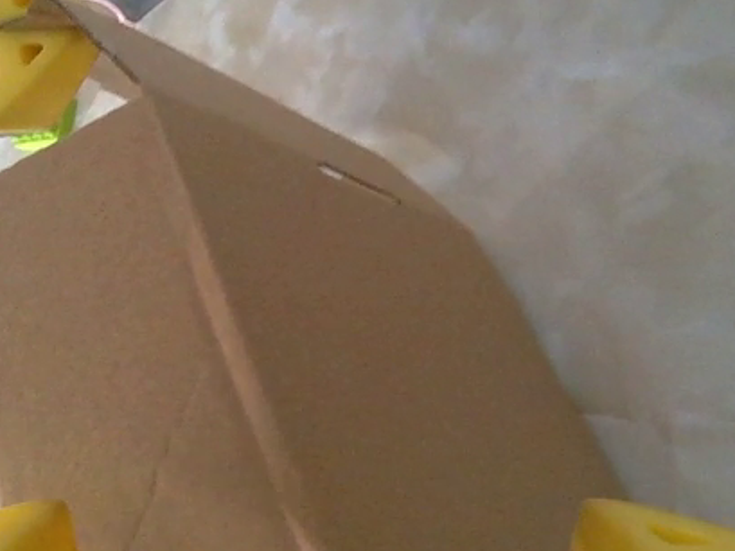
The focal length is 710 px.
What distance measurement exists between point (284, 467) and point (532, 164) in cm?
18.5

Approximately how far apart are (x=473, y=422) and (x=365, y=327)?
0.04 m

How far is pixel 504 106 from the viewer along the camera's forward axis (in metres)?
0.27

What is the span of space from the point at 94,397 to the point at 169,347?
0.60 inches

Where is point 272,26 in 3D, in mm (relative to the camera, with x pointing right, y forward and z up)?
(-49, 356, 127)

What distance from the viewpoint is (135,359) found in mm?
111

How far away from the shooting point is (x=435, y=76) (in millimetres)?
290

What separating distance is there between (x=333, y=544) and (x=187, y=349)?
0.120ft

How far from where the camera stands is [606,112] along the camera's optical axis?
0.804 feet

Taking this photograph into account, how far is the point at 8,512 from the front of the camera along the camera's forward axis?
0.08 meters

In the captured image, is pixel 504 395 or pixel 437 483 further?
pixel 504 395

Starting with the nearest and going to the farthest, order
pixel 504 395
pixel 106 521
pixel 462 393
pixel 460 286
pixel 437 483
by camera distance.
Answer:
pixel 106 521
pixel 437 483
pixel 462 393
pixel 504 395
pixel 460 286

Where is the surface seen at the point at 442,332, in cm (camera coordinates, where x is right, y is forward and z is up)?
(1.9, 17.9, -1.4)

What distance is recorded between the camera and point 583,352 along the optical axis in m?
0.24

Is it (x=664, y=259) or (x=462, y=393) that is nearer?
(x=462, y=393)

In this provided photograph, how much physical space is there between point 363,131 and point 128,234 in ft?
0.67

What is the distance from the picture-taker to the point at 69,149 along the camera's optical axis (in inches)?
4.90

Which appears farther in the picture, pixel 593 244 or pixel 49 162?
pixel 593 244

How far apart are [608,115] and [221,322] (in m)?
0.18

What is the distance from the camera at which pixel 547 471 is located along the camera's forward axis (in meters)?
0.18

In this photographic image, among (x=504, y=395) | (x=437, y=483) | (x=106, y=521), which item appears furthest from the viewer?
(x=504, y=395)

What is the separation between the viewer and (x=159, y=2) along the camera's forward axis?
1.379 feet

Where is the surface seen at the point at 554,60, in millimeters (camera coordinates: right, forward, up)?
(67, 259, 78)
